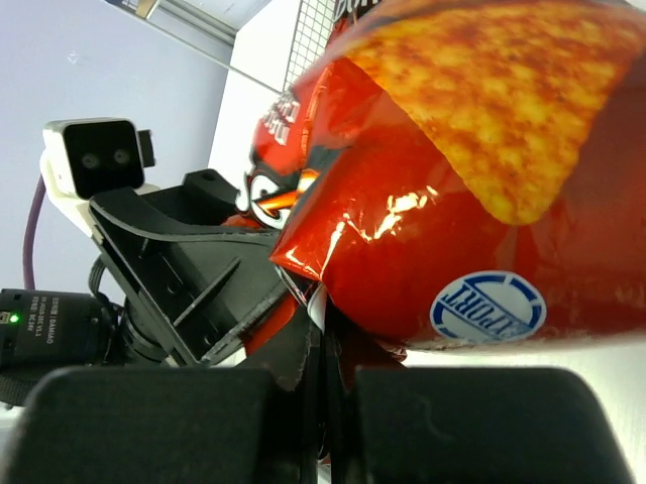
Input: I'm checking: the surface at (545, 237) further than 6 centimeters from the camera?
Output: yes
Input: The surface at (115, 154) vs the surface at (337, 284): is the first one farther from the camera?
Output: yes
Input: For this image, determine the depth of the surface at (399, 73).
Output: Around 9.3 centimeters.
